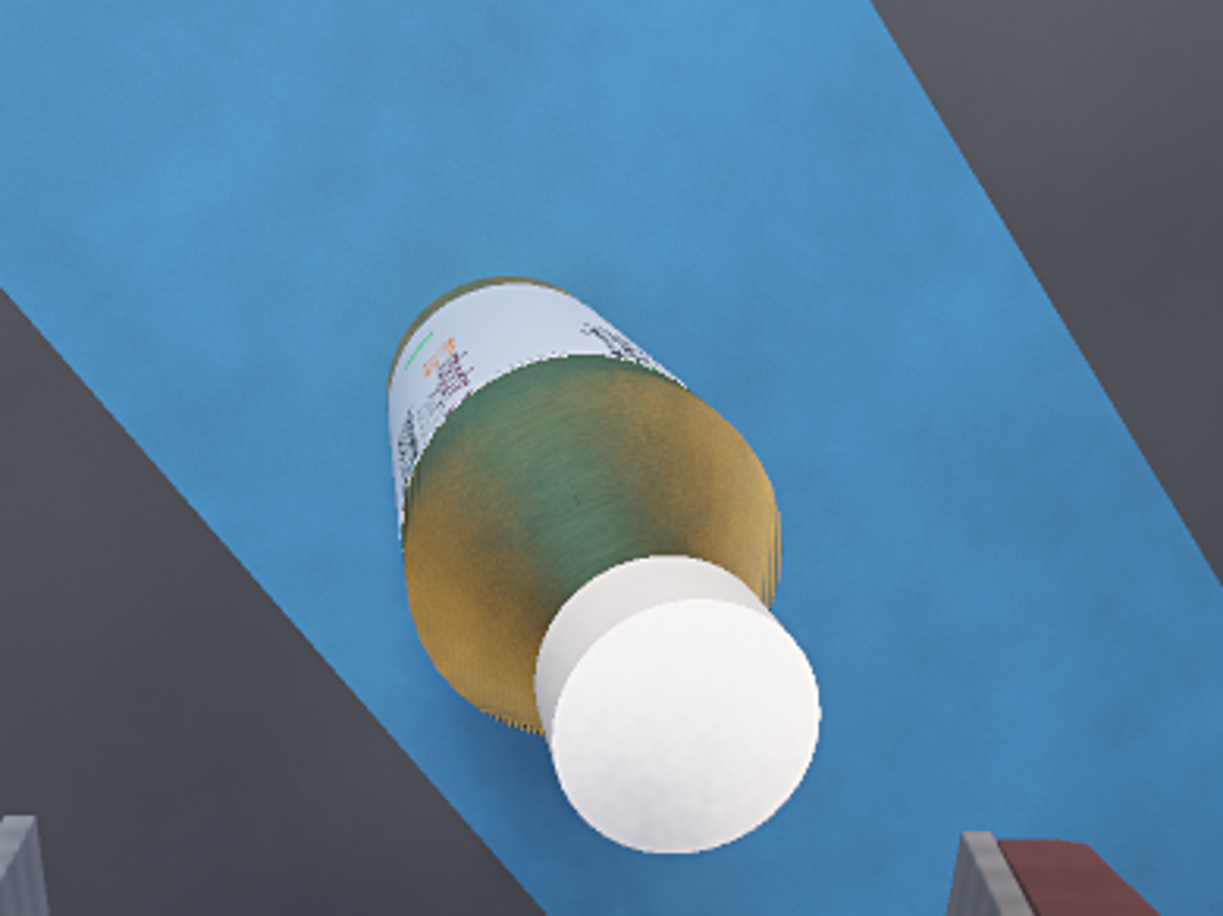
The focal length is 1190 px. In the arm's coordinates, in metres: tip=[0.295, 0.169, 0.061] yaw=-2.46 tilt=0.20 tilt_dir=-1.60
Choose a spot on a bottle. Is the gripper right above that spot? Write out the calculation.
Bottle: at (600, 519)
Where the gripper would land: (433, 517)
Error right in the image: about 0.020 m
Error up in the image: about 0.007 m
Image right, in the arm's axes = (cos(yaw), sin(yaw)) = (cos(-2.46), sin(-2.46)) = (-0.777, -0.630)
Image up, in the arm's axes = (-sin(yaw), cos(yaw)) = (0.630, -0.777)
Move = error right * image right + error up * image up = 0.020 * (-0.777, -0.630) + 0.007 * (0.630, -0.777) = (-0.011, -0.018) m
New position = tip + move = (0.295, 0.169) + (-0.011, -0.018) = (0.284, 0.151) m
Distance to move = sqrt((-0.011)^2 + (-0.018)^2) = 0.021 m
Lined up (within 0.02 m)? 0.021 >= 0.02, so no
